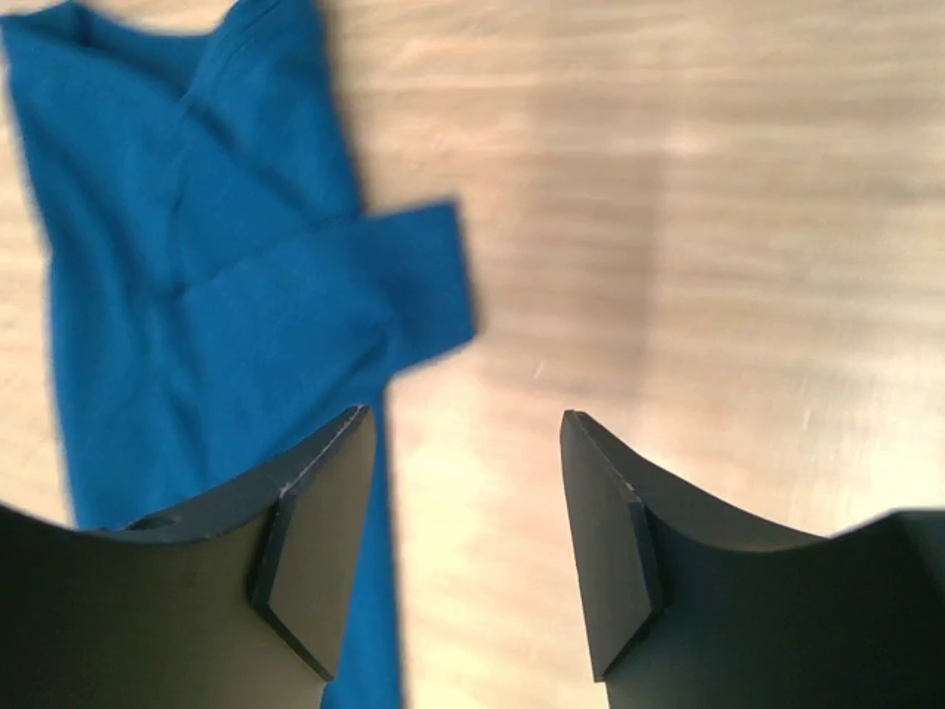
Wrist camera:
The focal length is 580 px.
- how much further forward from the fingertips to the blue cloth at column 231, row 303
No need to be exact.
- roughly 9 cm
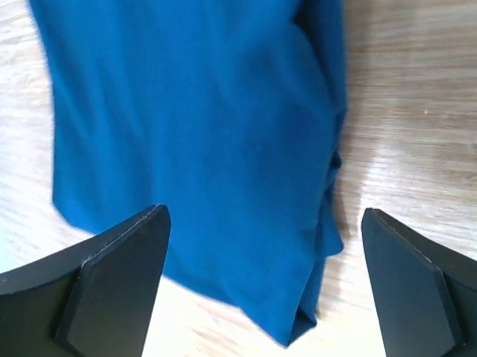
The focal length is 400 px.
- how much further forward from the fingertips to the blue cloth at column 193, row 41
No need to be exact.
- roughly 8 cm
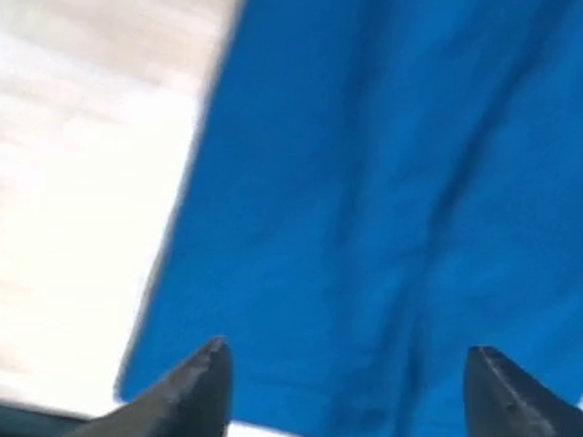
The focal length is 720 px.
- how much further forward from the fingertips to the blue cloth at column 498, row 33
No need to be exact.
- roughly 16 cm
